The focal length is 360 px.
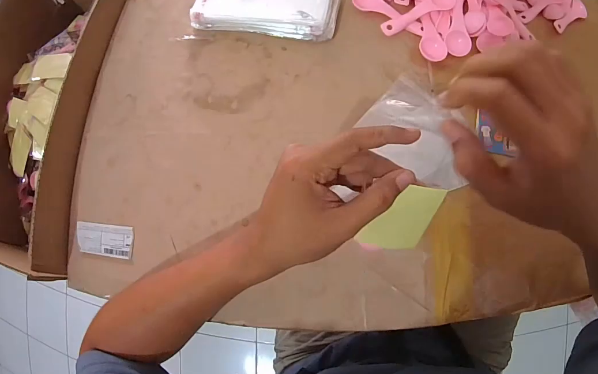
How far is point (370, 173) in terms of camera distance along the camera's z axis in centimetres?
26.1

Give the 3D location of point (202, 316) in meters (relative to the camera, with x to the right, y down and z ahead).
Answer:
(-0.093, 0.123, 0.312)

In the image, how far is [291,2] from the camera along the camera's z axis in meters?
0.395

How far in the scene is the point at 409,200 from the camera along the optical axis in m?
0.275

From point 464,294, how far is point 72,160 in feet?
1.664

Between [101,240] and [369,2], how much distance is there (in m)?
0.457

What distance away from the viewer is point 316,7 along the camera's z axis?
39.0cm

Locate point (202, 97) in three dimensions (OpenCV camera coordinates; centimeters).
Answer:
(-12.0, -10.5, 41.4)

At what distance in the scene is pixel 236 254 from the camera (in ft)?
0.902

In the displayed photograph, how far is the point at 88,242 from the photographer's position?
391 millimetres

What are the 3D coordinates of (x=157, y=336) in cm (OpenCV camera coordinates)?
(-14.2, 15.0, 30.9)

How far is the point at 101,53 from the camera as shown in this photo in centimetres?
44.5

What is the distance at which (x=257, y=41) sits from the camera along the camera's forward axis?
42.5 cm

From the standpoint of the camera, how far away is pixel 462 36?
1.243 feet

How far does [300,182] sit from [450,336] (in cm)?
38.6
